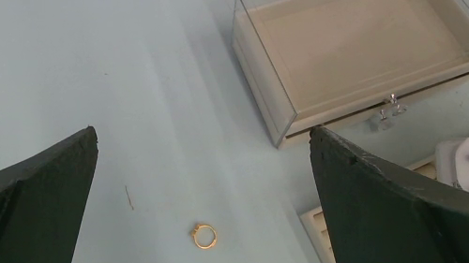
Tell me the gap between the fingertips and the small glassy knob at (388,111). Measure in centimetres. A rough figure will do.
Answer:
The gap from the gripper tips to the small glassy knob at (388,111) is around 28 centimetres.
